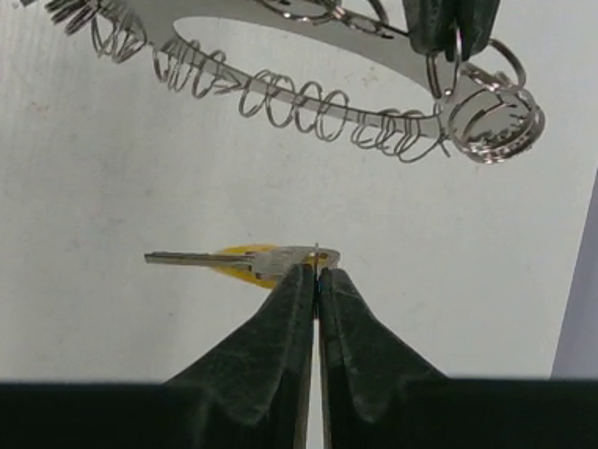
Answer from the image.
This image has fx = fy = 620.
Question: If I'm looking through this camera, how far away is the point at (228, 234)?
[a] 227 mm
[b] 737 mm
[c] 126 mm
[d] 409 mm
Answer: d

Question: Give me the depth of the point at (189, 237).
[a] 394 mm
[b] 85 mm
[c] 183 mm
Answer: a

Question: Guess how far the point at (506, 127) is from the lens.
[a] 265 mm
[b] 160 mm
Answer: b

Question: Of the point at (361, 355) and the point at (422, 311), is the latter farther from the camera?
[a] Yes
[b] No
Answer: a

